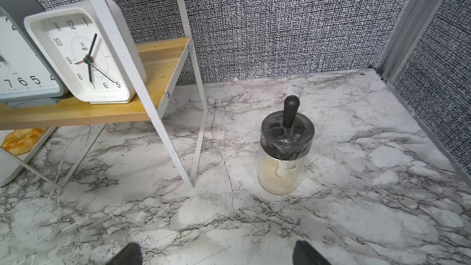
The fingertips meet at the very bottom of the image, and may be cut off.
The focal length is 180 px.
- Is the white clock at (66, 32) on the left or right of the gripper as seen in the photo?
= left
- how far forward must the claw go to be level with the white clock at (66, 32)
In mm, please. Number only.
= 149
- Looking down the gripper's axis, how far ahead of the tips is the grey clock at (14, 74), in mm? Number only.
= 183
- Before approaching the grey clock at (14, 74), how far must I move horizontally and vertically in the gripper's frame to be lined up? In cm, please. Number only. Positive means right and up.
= (-26.7, 7.1)
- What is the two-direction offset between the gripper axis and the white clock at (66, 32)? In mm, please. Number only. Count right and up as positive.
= (-156, 111)
